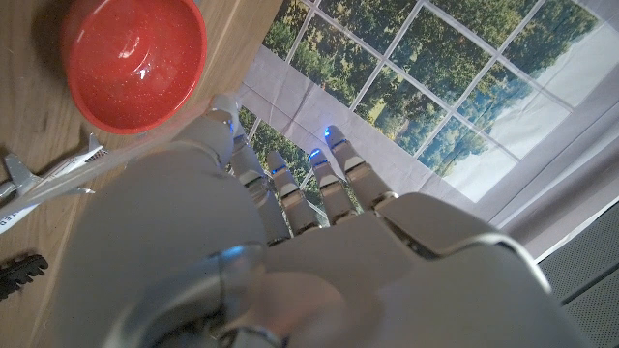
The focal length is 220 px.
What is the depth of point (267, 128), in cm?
59.9
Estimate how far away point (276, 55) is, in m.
0.548
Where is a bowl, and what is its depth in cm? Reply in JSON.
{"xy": [131, 58], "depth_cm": 26.4}
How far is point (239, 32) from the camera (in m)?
0.434
